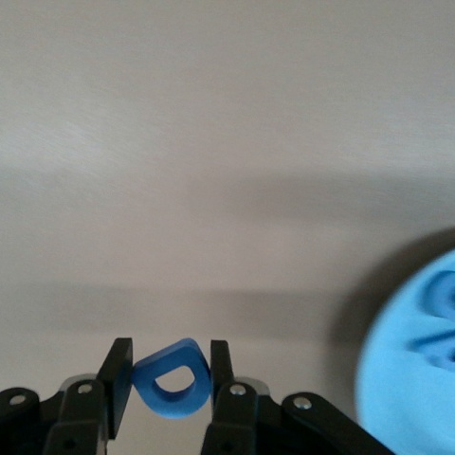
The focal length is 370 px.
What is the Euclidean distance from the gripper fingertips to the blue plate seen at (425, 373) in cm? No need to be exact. 18 centimetres
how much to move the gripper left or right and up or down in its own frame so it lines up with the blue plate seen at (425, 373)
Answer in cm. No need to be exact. right 16 centimetres, then down 4 centimetres
